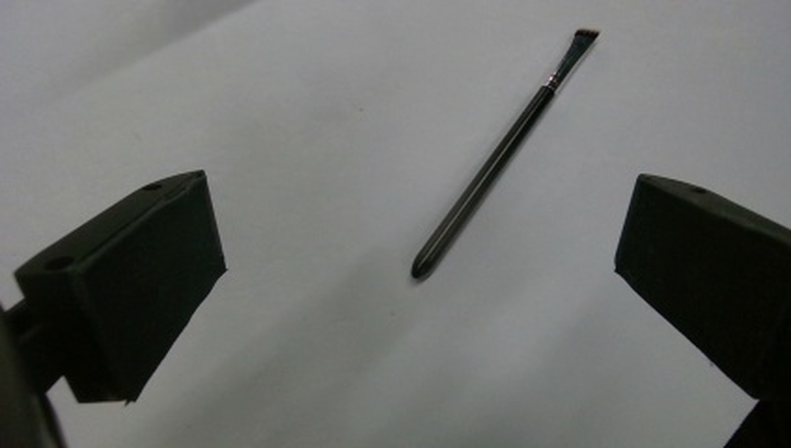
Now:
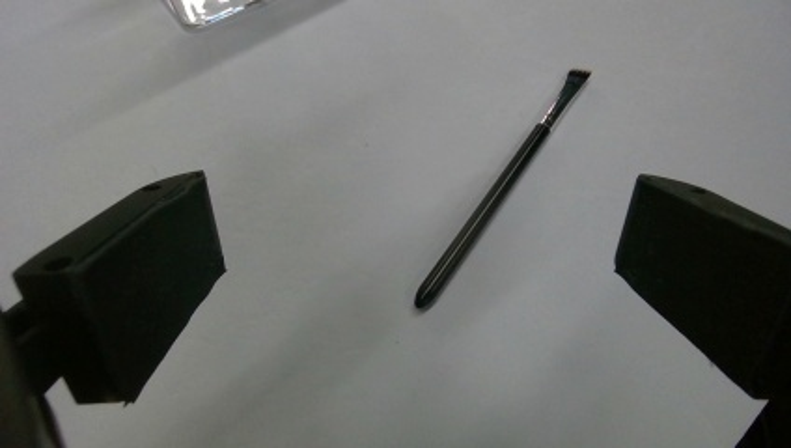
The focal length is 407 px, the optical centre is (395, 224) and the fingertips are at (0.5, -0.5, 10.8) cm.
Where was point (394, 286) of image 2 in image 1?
[390, 255]
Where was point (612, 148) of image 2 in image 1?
[621, 112]
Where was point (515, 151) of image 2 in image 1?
[517, 116]
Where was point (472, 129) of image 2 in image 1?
[473, 93]
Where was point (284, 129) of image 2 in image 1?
[275, 94]
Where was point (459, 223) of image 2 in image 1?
[459, 189]
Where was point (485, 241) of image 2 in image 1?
[486, 209]
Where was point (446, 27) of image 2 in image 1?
out of view
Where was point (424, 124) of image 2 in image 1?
[422, 87]
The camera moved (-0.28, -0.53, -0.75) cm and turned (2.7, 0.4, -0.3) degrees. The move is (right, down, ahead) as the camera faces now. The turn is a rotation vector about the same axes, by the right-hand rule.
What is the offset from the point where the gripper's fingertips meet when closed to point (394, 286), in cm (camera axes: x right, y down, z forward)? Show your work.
Same point in image 1: (390, 255)
Lens distortion: small
Corrected for the turn = (390, 255) rotated by (-2.7, -0.4, 0.3) degrees = (387, 274)
Parallax in y = 274 - 286 = -12 px
Pixels from centre = 274 - 224 = 50 px
Depth = (focal length × move down - pixels from centre × move ahead) / parallax = (407 × (-0.53) - 50 × (-0.75)) / (-12) = (-215.71 - (-37.5)) / (-12) = -178.21 / (-12) = 14.9 cm
Right of the camera = (x - centre x) × depth / focal length = (394 - 395) × 14.9 / 407 = 0.0 cm
Down from the camera = (y - centre y) × depth / focal length = (286 - 224) × 14.9 / 407 = 2.3 cm
Offset = (right, down, depth) - fingertips = (0.0, 2.3, 14.9) - (0.5, -0.5, 10.8) = (-0.5, 2.8, 4.1) cm
Between the fingers? no
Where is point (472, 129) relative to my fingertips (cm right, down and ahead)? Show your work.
Same point in image 1: (473, 93)
Lens distortion: small
Corrected for the turn = (473, 93) rotated by (-2.7, -0.4, 0.3) degrees = (470, 114)
Parallax in y = 114 - 129 = -15 px
Pixels from centre = 114 - 224 = -110 px
Depth = (focal length × move down - pixels from centre × move ahead) / parallax = (407 × (-0.53) - (-110) × (-0.75)) / (-15) = (-215.71 - 82.5) / (-15) = -298.21 / (-15) = 19.9 cm
Right of the camera = (x - centre x) × depth / focal length = (472 - 395) × 19.9 / 407 = 3.8 cm
Down from the camera = (y - centre y) × depth / focal length = (129 - 224) × 19.9 / 407 = -4.6 cm
Offset = (right, down, depth) - fingertips = (3.8, -4.6, 19.9) - (0.5, -0.5, 10.8) = (3.3, -4.1, 9.1) cm
Between the fingers? no
